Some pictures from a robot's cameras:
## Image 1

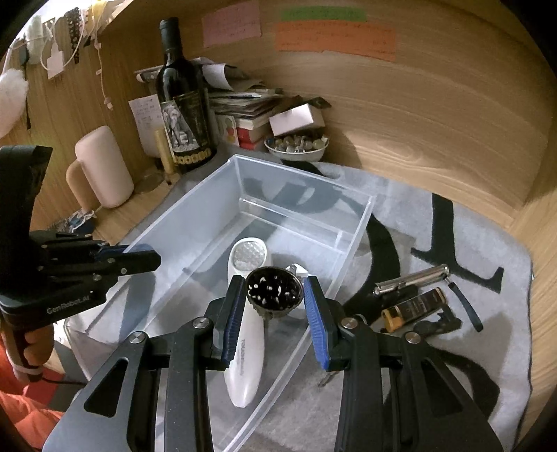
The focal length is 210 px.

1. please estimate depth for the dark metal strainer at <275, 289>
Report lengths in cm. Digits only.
12.8
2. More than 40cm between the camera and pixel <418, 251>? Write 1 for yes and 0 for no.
0
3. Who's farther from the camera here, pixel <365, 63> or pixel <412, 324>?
pixel <365, 63>
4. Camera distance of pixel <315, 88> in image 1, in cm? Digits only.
31.2
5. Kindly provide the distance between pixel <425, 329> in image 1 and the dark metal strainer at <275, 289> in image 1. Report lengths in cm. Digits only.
15.7
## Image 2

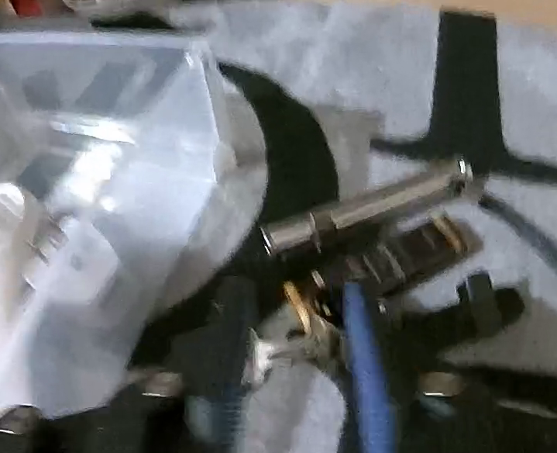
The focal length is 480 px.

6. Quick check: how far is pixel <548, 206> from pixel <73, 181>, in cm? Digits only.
25.3
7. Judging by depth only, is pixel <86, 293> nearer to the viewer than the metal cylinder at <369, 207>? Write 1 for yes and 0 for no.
1
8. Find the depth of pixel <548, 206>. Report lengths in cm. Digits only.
20.8
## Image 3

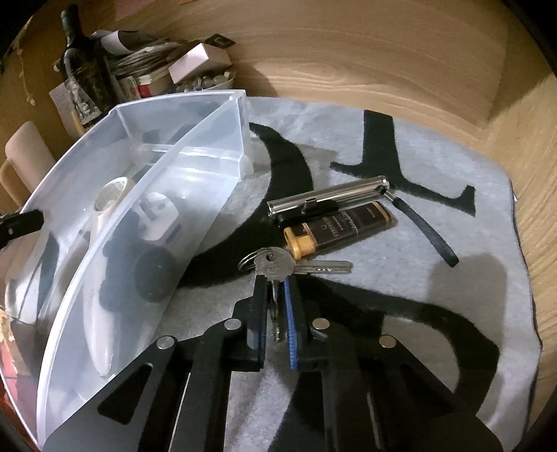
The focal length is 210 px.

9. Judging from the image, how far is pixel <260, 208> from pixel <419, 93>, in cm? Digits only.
29.7
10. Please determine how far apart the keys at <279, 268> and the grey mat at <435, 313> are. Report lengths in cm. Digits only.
11.1
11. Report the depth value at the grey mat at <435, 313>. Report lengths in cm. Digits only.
10.5
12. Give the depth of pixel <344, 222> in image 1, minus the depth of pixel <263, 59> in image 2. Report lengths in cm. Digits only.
-7.8
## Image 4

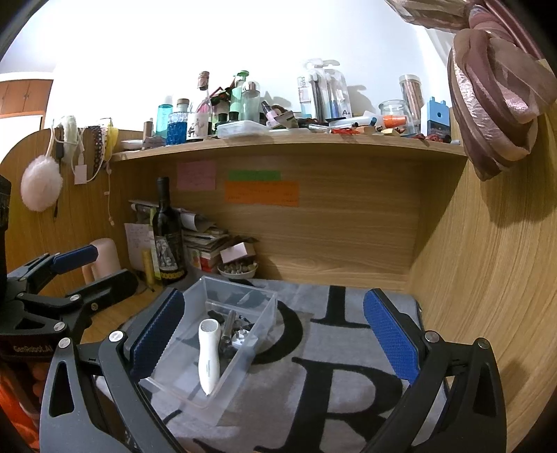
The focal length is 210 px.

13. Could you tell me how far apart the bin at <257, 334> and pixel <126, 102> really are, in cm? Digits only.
100.6
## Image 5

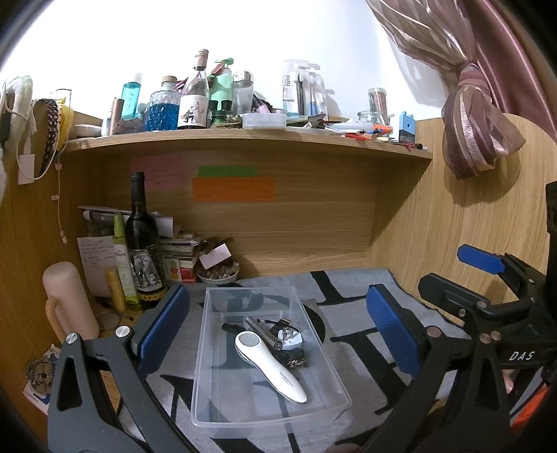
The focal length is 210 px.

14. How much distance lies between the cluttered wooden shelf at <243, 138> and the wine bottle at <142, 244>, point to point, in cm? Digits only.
25.1
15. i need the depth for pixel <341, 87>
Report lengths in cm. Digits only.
52.2
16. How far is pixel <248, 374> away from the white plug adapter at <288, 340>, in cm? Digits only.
8.5
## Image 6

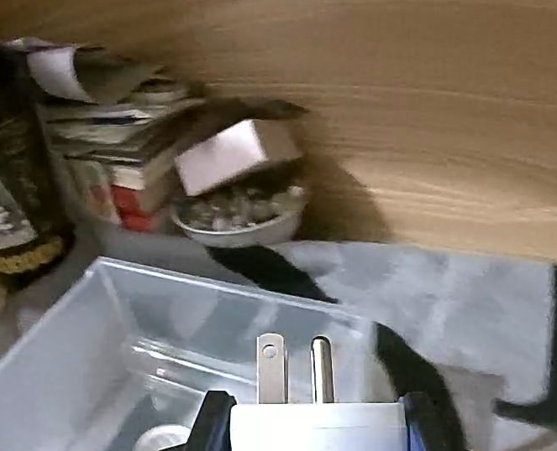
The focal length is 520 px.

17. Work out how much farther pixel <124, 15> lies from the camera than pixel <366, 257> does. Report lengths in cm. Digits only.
6.0
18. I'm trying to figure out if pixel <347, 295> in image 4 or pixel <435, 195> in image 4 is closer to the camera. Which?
pixel <435, 195> in image 4
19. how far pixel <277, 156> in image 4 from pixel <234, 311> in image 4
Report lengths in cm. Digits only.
38.0
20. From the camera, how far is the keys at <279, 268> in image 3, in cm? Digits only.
12.2
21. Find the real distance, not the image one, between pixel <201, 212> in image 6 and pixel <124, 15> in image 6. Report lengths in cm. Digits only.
21.0
